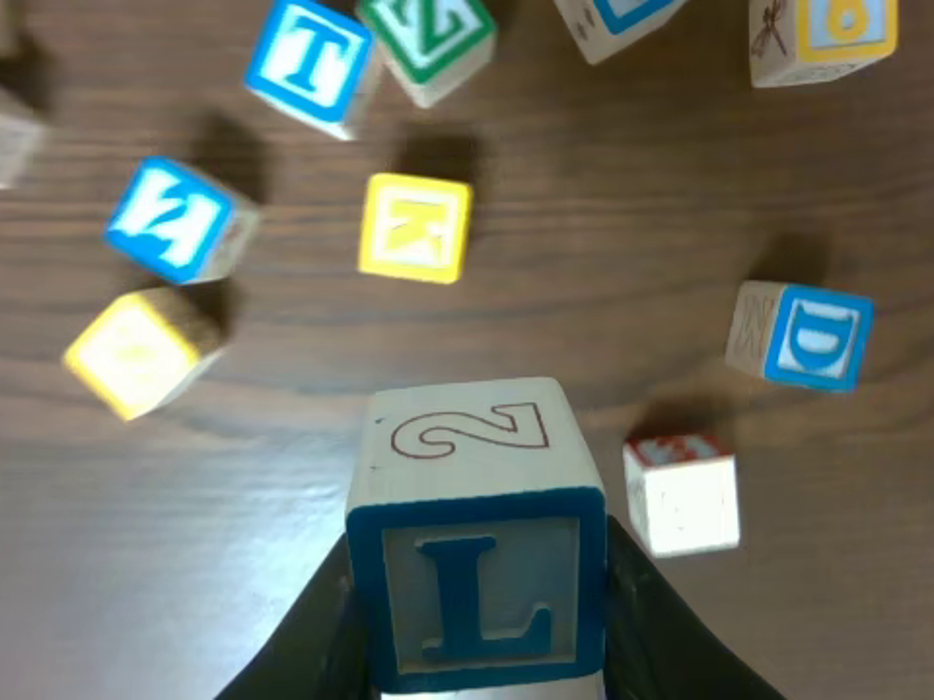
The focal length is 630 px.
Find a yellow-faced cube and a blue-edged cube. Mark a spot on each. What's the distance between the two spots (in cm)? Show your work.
Yellow-faced cube: pixel (415, 230), depth ~ 18.9 cm
Blue-edged cube: pixel (185, 222), depth ~ 18.7 cm
Offset in the image plane ~ 6.8 cm
Depth offset = 18.9 - 18.7 = 0.2 cm
Total distance = sqrt(offset in the image plane**2 + depth offset**2) = sqrt(6.8**2 + 0.2**2) = 6.8 cm
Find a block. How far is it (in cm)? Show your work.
Location: (475, 496)
Opposite edges: (350, 548), (606, 521)
Span in pixels = sqrt((606 - 350)**2 + (548 - 521)**2) = 257 px
Physical span ~ 3.1 cm
Depth = focal length * physical span / span in pixels = 630 * 3.1 / 257 = 7.6 cm
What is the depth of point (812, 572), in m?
0.242
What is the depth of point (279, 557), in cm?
23.7
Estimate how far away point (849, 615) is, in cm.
24.5
